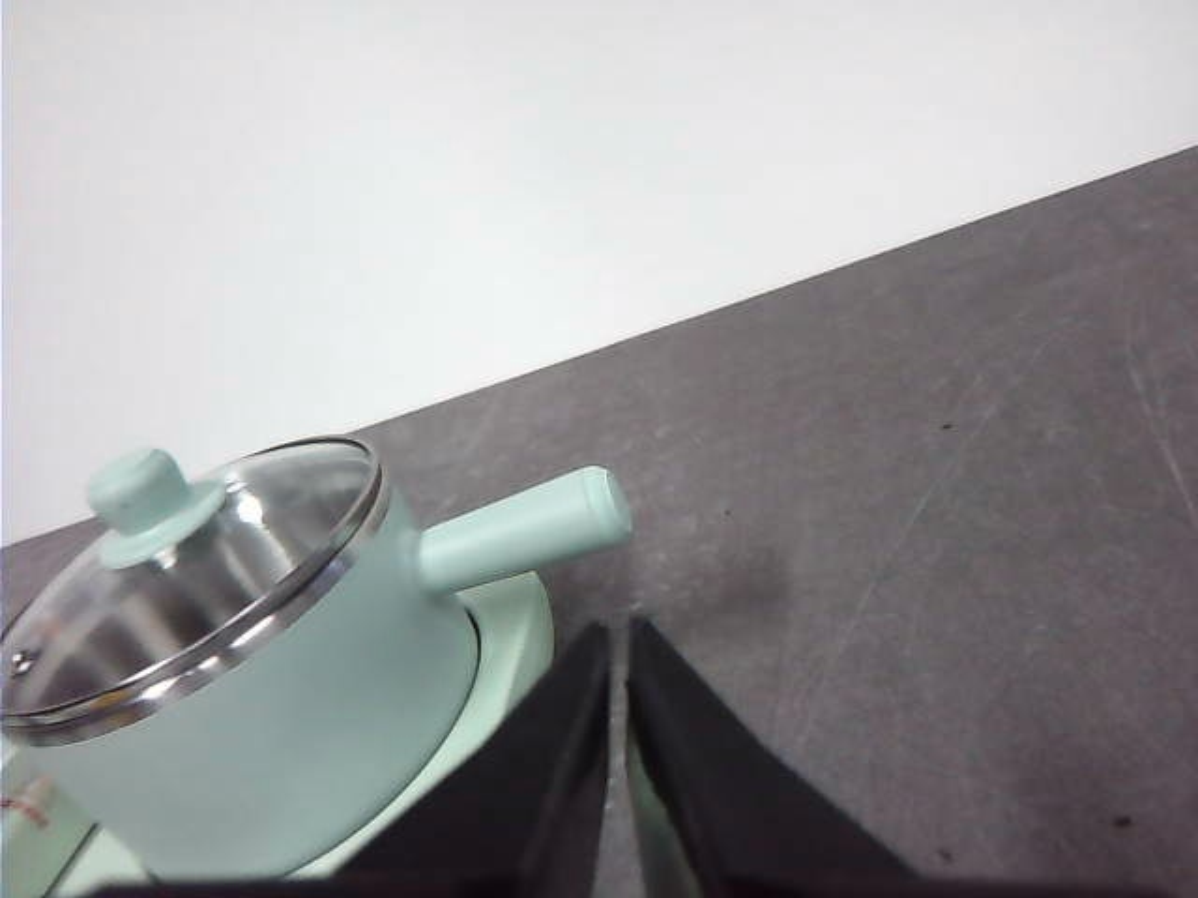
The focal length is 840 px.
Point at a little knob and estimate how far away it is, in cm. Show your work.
Position in the image: (135, 492)
Opposite edges: (125, 454), (173, 546)
Span in pixels = √((173 - 125)² + (546 - 454)²) = 104 px
Physical span ≈ 3.8 cm
Distance = focal length × physical span / span in pixels = 840 × 3.8 / 104 = 30.7 cm
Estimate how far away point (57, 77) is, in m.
0.71
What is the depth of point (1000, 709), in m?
0.30
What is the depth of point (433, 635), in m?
0.32
